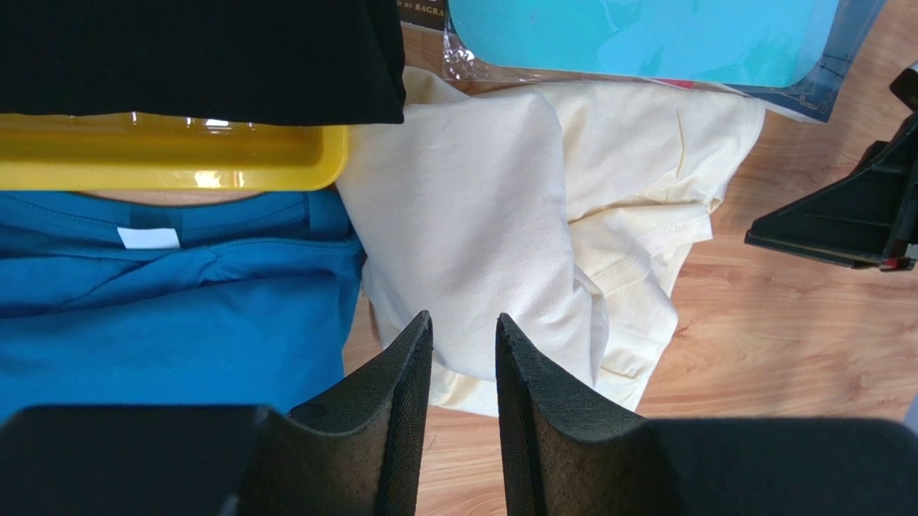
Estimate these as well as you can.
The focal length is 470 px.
the blue cloth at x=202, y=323 lateral position vs fingertips = 146 millimeters to the left
end effector lateral offset to the yellow bin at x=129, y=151 = 147 millimeters to the left
the yellow bin range from camera = 202 millimeters
the blue cloth forward offset from the fingertips along the gripper's axis = 56 millimeters
